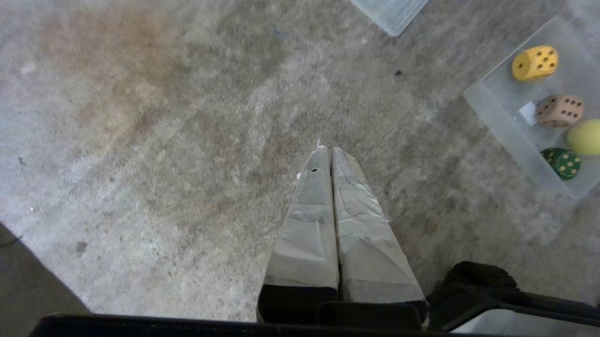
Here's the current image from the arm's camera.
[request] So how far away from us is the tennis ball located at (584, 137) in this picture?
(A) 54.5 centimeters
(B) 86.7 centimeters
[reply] A
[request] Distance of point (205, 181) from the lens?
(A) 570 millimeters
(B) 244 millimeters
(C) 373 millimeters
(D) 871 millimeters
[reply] A
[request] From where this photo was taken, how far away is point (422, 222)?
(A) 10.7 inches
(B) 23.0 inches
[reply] B
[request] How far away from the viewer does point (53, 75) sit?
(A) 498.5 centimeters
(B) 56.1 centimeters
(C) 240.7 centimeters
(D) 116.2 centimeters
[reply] B
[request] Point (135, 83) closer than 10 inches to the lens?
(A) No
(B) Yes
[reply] A
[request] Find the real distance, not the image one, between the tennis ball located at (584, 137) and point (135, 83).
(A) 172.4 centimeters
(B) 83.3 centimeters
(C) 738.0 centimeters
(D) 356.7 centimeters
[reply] B
